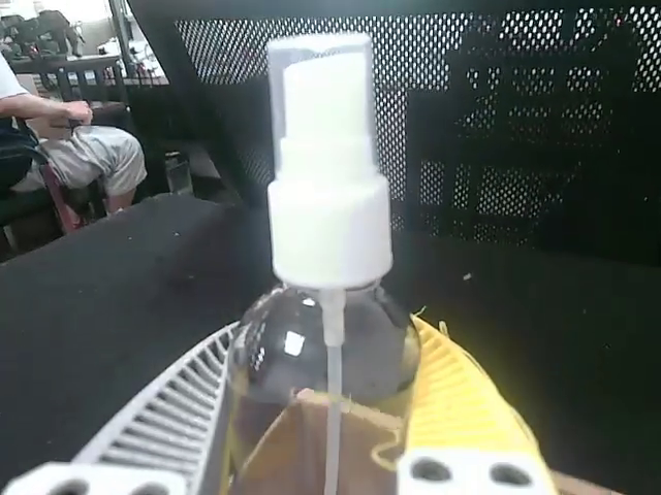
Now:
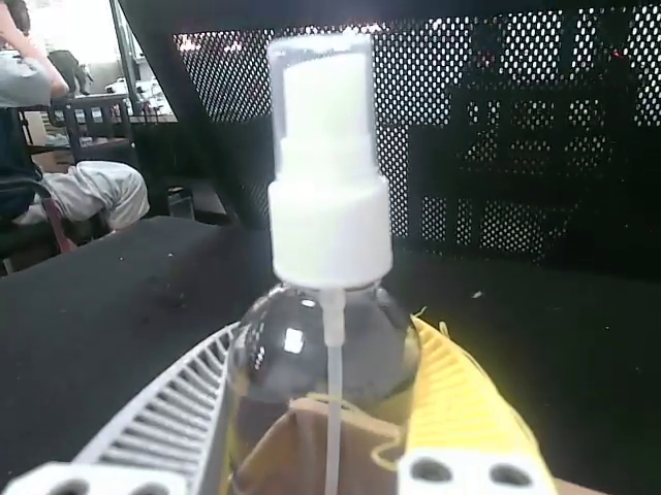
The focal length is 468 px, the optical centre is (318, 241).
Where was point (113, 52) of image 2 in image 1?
[103, 9]
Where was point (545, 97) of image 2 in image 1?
[545, 63]
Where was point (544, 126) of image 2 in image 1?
[542, 92]
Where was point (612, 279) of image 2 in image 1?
[609, 241]
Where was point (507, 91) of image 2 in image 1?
[507, 57]
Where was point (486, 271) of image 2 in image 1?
[485, 237]
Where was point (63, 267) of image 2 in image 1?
[71, 246]
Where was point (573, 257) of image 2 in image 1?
[570, 220]
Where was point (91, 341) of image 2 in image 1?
[106, 321]
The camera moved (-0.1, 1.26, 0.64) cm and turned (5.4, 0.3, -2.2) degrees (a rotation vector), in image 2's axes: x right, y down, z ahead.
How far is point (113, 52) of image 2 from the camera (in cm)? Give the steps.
Same point in image 1: (103, 9)
Lens distortion: small
Corrected for the turn = (103, 9) rotated by (-5.4, -0.3, 2.2) degrees = (117, 54)
Shift in x = 117 - 113 = 4 px, too small to triangulate
Depth by eye ≈ 253.8 cm
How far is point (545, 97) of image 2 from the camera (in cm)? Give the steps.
Same point in image 1: (545, 63)
Lens distortion: small
Corrected for the turn = (545, 63) rotated by (-5.4, -0.3, 2.2) degrees = (541, 121)
Shift in y = 121 - 97 = 24 px
Pixels from centre = 121 - 241 = -120 px
Depth = (focal length * move down - pixels from centre * move ahead) / shift = (468 * 1.26 - (-120) * 0.64) / 24 = (589.68 - (-76.8)) / 24 = 666.48 / 24 = 27.8 cm
